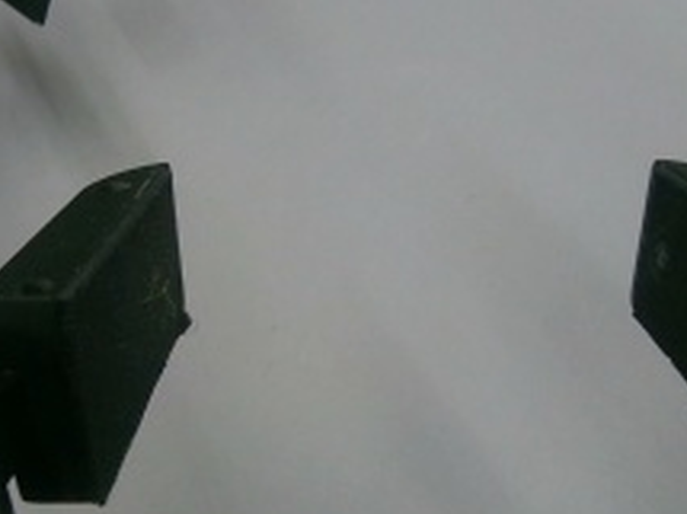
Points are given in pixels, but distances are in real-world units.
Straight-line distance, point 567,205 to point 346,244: 3 inches.
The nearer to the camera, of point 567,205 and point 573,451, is point 573,451.
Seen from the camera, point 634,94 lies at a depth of 10 inches.
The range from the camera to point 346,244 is 10 inches.
